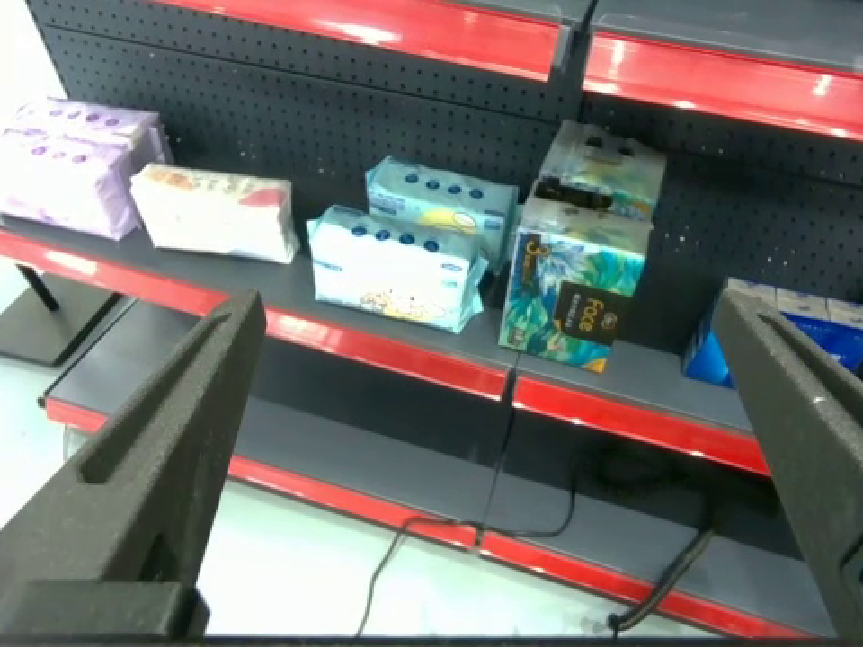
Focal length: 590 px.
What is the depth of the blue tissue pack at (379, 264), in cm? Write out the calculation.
Physical size ≈ 20.7 cm
Endpoints: (311, 248), (477, 288)
Apparent size = √((477 − 311)² + (288 − 248)²) = 171 px
Distance = focal length × physical size / apparent size = 590 × 20.7 / 171 = 71.4 cm
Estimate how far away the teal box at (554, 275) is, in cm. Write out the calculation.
Physical size ≈ 13.1 cm
Endpoints: (510, 262), (629, 298)
Apparent size = √((629 − 510)² + (298 − 262)²) = 124 px
Distance = focal length × physical size / apparent size = 590 × 13.1 / 124 = 62.3 cm
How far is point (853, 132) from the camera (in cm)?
39.3
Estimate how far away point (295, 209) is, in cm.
94.4
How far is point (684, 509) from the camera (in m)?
1.007
